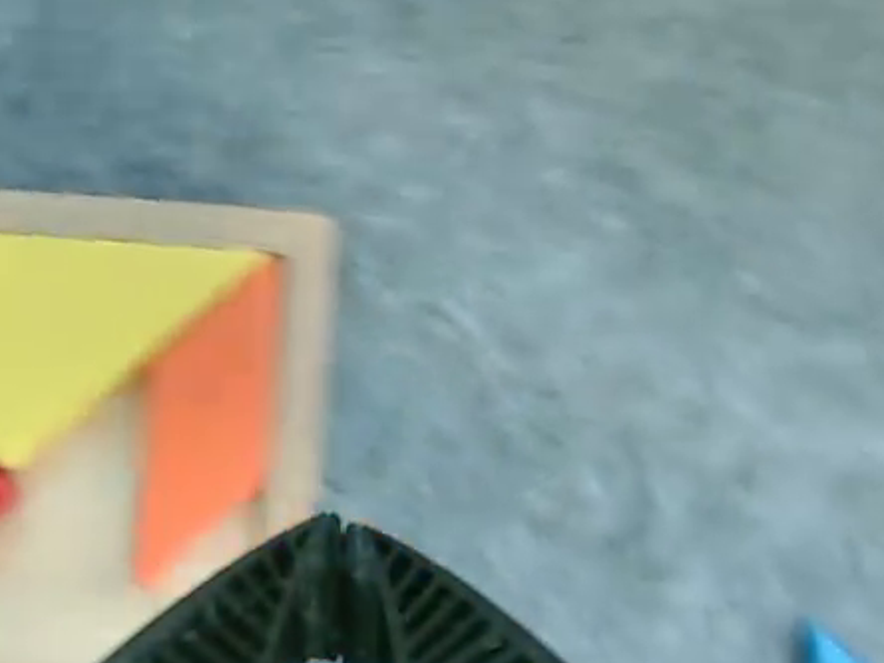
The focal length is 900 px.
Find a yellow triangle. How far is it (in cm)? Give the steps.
Position in the image: (20, 329)
Edges: (21, 466), (37, 235)
Apparent size = sqrt((37 - 21)^2 + (466 - 235)^2) = 232 px
True size ≈ 4.8 cm
Distance = focal length * true size / apparent size = 900 * 4.8 / 232 = 18.6 cm
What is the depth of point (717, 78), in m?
0.213
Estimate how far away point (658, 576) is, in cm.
19.4
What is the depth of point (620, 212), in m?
0.206
